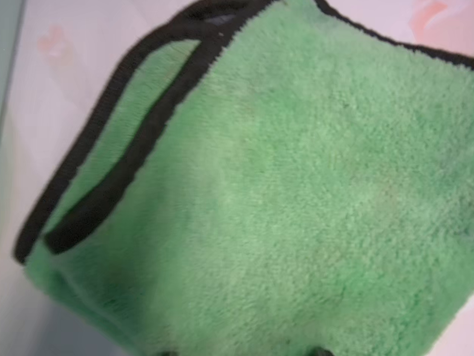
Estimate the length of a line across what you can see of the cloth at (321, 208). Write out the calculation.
Physical size ≈ 17.6 cm
Edges: (116, 68), (462, 305)
Size in the image = sqrt((462 - 116)^2 + (305 - 68)^2) = 419 px
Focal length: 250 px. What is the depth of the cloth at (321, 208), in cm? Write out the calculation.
Depth = focal length * physical size / size in the image = 250 * 17.6 / 419 = 10.5 cm
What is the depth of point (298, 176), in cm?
10.4
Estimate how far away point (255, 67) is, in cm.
11.1
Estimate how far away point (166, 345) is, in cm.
9.3
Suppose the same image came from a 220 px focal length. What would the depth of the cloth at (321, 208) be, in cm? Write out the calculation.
Depth = focal length * physical size / size in the image = 220 * 17.6 / 419 = 9.2 cm
